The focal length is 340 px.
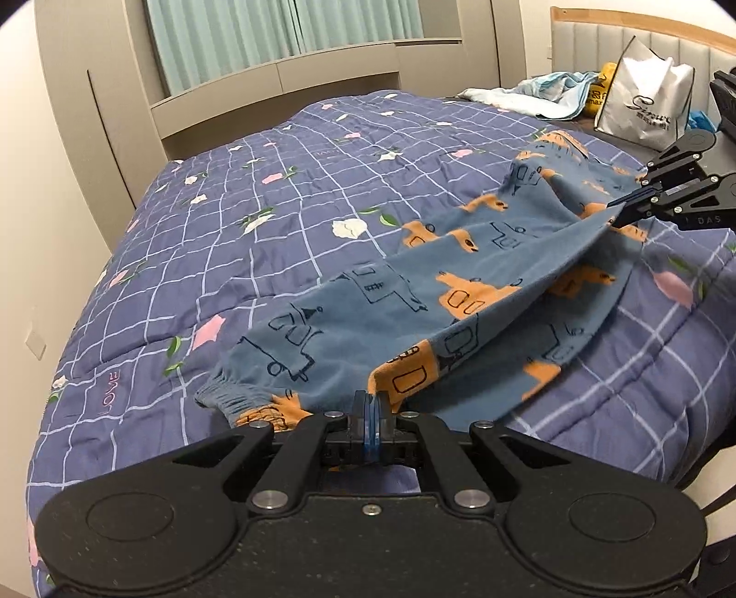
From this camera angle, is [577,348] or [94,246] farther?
[94,246]

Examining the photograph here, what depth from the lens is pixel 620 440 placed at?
0.524ft

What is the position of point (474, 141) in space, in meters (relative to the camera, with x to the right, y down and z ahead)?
(0.195, -0.343, 0.584)

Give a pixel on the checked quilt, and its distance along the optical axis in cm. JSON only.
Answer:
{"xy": [230, 258], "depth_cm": 39.2}

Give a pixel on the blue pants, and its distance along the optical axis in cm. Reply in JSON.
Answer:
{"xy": [460, 285], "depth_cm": 25.7}

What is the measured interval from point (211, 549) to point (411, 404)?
0.524 feet

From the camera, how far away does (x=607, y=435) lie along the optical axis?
165 millimetres

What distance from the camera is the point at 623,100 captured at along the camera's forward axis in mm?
639

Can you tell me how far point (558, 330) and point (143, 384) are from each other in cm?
34.4

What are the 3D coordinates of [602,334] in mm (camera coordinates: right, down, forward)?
(171, 12, 217)

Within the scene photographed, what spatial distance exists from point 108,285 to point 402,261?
0.464m

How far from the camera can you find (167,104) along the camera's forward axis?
1285 millimetres

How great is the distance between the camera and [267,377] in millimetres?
201

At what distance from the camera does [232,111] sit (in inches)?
60.65

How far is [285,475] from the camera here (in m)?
0.068

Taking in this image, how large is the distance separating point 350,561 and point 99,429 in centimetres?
29.2

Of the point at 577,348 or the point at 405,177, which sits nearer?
the point at 577,348

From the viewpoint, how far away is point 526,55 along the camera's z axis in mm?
1720

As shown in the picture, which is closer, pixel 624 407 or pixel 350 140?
pixel 624 407
